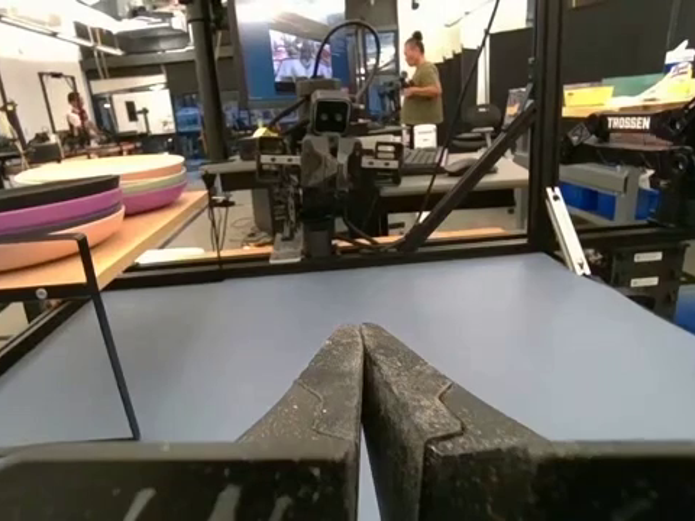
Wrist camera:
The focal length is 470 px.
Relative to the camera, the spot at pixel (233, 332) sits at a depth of 0.56 metres.
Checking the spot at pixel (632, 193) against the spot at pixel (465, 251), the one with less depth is the spot at pixel (465, 251).
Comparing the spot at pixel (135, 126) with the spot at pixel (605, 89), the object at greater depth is the spot at pixel (135, 126).
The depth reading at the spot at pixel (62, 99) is 3.94 metres.
